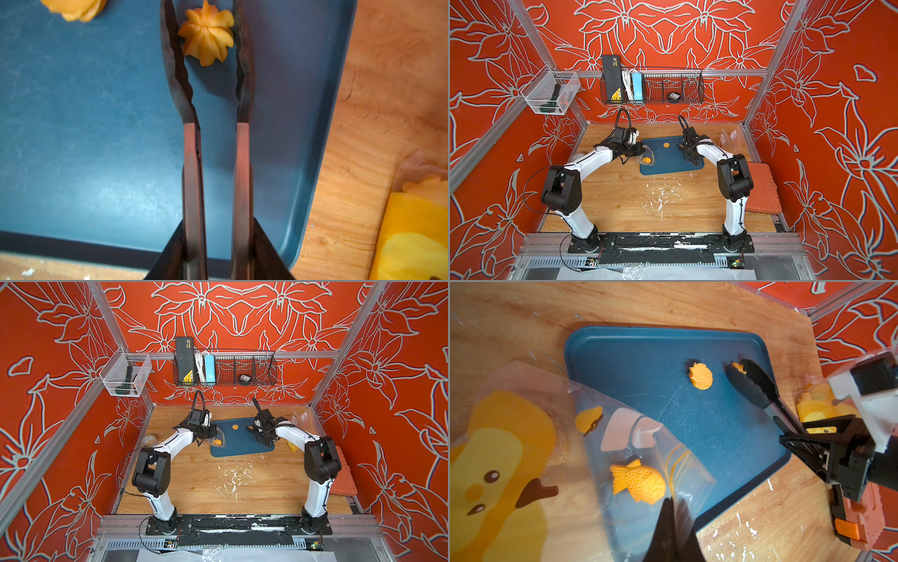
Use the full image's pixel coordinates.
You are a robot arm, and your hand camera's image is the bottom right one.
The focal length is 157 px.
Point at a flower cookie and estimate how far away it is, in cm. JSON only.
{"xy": [739, 367], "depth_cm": 28.3}
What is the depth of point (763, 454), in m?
0.32
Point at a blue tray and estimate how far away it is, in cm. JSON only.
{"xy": [643, 354], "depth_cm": 21.9}
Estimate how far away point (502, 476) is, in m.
0.13
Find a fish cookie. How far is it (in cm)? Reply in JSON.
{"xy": [638, 484], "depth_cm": 16.5}
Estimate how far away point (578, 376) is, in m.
0.18
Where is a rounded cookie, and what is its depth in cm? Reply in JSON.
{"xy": [701, 376], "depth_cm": 24.1}
